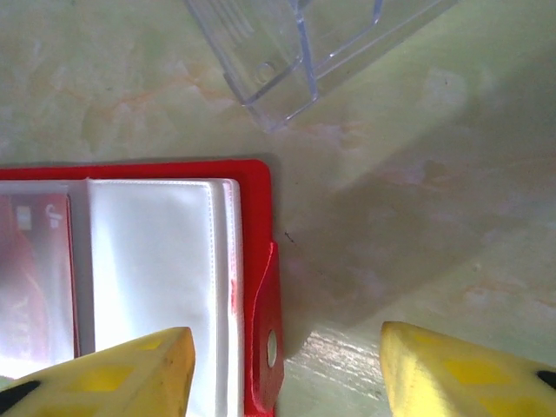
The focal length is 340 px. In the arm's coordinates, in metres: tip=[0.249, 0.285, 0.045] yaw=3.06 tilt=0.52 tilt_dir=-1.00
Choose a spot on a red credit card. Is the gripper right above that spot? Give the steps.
Red credit card: at (37, 306)
Going straight down, the gripper lands at: (315, 306)
Error right in the picture ≈ -0.130 m
Error up in the picture ≈ -0.007 m
Picture right, in the arm's axes = (cos(yaw), sin(yaw)) = (cos(3.06), sin(3.06)) = (-0.997, 0.082)
Picture up, in the arm's axes = (-sin(yaw), cos(yaw)) = (-0.082, -0.997)
Move = error right · picture right + error up · picture up = -0.130 · (-0.997, 0.082) + (-0.007) · (-0.082, -0.997) = (0.130, -0.004) m
New position = tip + move = (0.249, 0.285) + (0.130, -0.004) = (0.379, 0.281) m
Length of the move = √(0.130² + (-0.004)²) = 0.130 m
Lined up (within 0.02 m)? 0.130 ≥ 0.02, so no
